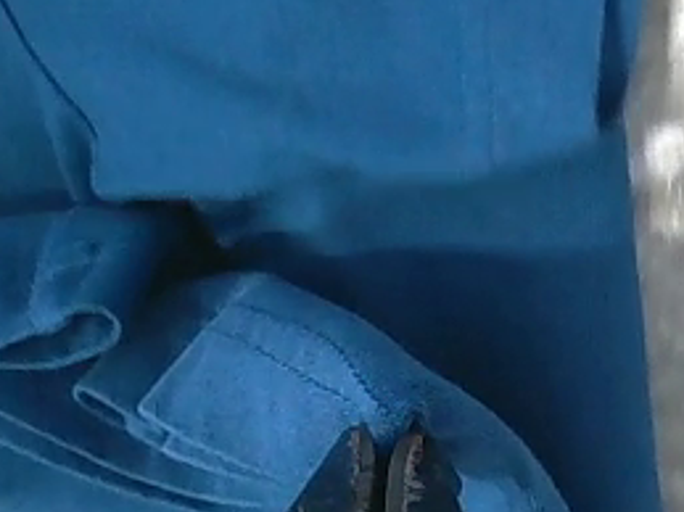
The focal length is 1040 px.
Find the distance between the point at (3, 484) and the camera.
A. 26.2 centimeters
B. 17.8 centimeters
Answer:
A
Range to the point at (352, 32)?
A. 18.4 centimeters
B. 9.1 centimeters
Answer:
A
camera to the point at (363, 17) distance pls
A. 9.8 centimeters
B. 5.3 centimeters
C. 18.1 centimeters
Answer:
C
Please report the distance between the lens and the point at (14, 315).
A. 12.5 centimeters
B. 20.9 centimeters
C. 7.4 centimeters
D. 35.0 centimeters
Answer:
B
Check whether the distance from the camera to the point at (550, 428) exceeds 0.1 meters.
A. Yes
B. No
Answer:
A
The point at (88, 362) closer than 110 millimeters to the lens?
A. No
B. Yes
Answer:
A
